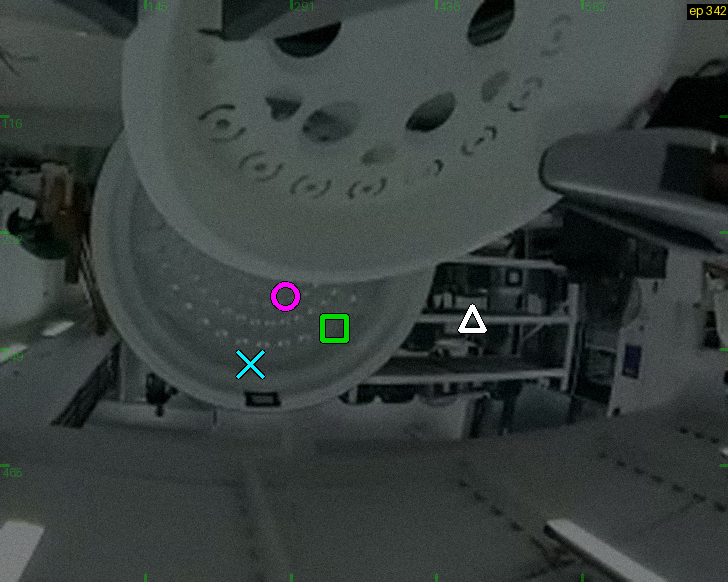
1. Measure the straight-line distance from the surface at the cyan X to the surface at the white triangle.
roughly 305 centimeters
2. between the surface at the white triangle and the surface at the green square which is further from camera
the surface at the white triangle
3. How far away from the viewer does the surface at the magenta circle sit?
roughly 31 centimeters
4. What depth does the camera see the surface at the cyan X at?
roughly 30 centimeters
